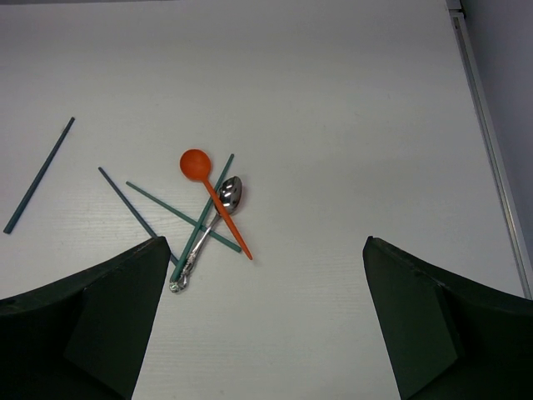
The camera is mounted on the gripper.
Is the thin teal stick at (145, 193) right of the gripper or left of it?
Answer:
Hmm, left.
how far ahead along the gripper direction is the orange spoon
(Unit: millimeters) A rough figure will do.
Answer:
Looks like 248 mm.
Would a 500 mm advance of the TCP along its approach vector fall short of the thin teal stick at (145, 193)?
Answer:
Nope
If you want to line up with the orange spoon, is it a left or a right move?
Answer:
My answer: left.
